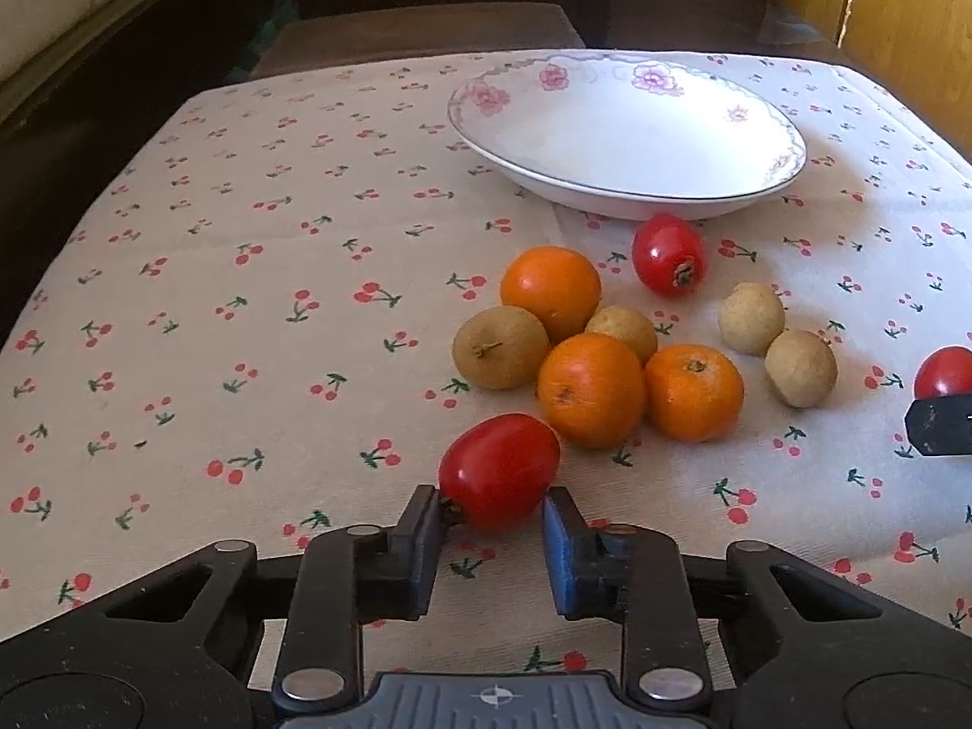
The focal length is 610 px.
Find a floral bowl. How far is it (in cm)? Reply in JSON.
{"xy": [628, 141], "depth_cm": 32.2}
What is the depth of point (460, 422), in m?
0.197
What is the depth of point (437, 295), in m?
0.239
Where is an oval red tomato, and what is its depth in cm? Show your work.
Position in the image: (500, 470)
Edge pixels: (459, 507), (548, 426)
Apparent span = √((548 - 459)² + (507 - 426)²) = 120 px
Actual span ≈ 3.1 cm
Depth = focal length × actual span / apparent span = 610 × 3.1 / 120 = 15.8 cm
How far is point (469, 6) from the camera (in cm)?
52.4
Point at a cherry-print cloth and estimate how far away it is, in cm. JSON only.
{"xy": [214, 271], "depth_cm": 24.7}
